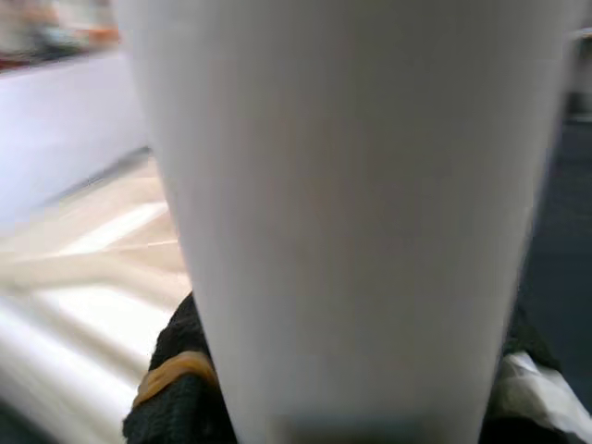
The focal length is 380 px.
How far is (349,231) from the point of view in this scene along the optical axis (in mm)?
53

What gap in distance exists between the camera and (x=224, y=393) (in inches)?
2.42

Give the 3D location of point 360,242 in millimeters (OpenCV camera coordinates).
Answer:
(9, 4, 53)

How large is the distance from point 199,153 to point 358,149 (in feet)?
0.073

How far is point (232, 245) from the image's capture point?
0.057 metres

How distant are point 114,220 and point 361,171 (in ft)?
1.309

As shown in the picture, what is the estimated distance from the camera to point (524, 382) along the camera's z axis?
0.059 meters

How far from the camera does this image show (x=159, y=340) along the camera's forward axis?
0.065m

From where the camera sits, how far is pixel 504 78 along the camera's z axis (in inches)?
1.81

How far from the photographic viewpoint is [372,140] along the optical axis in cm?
4.8

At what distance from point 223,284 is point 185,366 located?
1.5 centimetres

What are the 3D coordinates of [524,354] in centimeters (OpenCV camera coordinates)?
(3.8, 2.3, 6.1)

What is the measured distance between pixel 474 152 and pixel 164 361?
2.25 inches

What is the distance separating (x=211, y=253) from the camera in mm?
60

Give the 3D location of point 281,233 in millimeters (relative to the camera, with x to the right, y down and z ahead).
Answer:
(-2, 2, 54)

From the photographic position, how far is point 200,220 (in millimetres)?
58

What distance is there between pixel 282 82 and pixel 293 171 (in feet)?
0.037
